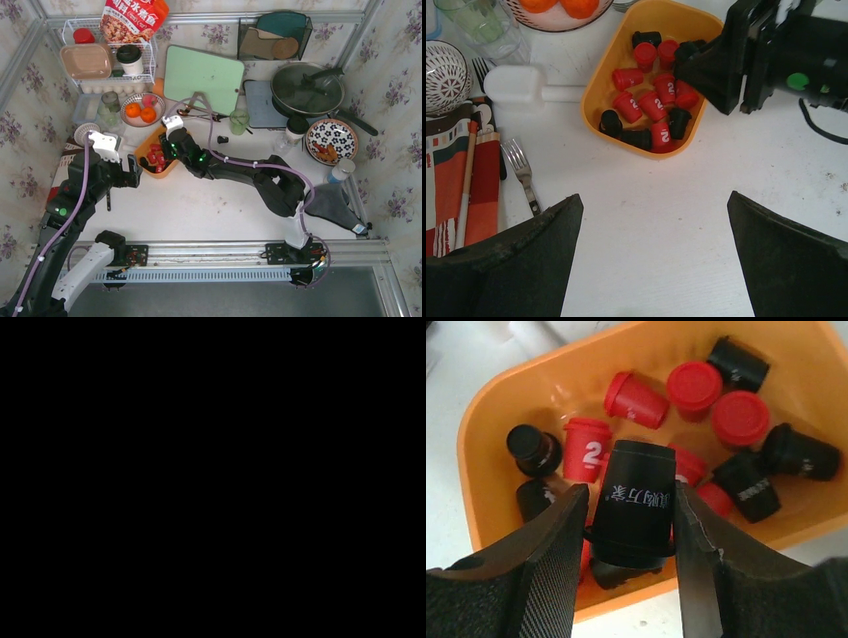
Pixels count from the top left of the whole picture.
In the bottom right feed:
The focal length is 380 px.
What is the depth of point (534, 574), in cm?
7.2
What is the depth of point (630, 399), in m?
0.270
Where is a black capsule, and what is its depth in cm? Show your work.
Position in the image: (637, 510)
Edge pixels: (628, 568), (631, 441)
Size in the image = √((631 - 628)² + (568 - 441)²) = 127 px
Physical size ≈ 4.6 cm
Depth = focal length × physical size / size in the image = 380 × 4.6 / 127 = 13.8 cm
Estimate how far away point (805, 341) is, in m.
0.242
